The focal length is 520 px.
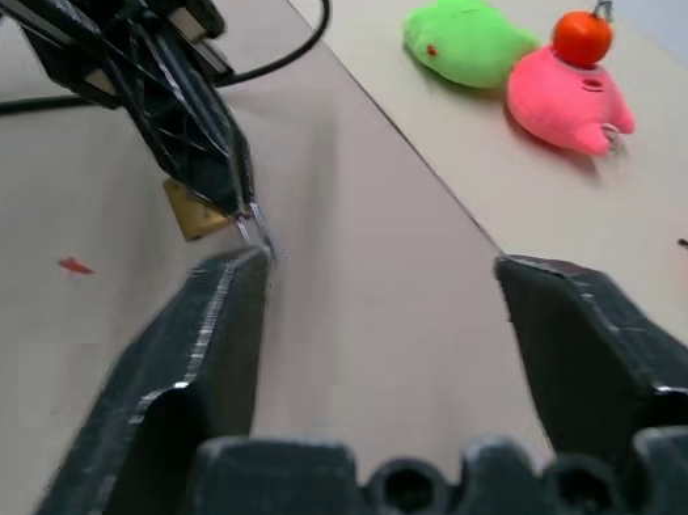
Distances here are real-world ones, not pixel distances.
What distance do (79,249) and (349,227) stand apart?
0.13 m

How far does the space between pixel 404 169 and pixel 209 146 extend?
17.3 centimetres

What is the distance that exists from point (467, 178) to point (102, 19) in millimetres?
223

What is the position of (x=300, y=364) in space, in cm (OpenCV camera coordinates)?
(-1.9, 4.7, 23.1)

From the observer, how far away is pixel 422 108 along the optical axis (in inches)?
13.75

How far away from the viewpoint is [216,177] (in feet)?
0.54

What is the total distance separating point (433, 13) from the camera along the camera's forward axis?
0.36m

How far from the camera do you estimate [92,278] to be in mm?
232

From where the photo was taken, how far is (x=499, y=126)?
35.8 cm

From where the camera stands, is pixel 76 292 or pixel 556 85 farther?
pixel 556 85

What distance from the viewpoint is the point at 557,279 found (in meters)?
0.08

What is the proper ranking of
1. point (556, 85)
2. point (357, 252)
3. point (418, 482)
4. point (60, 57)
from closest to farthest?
point (418, 482) → point (60, 57) → point (357, 252) → point (556, 85)

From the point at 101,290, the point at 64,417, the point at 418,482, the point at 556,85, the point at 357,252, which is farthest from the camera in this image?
the point at 556,85

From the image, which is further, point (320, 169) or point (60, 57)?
point (320, 169)

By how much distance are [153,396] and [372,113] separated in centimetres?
30.3

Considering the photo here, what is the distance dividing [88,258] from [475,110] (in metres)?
0.27

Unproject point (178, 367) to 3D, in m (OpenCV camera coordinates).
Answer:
(-0.020, 0.013, 0.064)

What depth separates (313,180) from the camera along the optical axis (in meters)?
0.30

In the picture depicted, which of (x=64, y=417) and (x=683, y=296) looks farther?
(x=683, y=296)

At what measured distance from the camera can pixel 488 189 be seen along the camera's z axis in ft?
1.05

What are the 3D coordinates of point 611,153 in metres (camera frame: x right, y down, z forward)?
(0.196, -0.076, 0.373)

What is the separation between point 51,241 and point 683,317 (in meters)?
0.34

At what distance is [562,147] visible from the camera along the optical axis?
14.14 inches
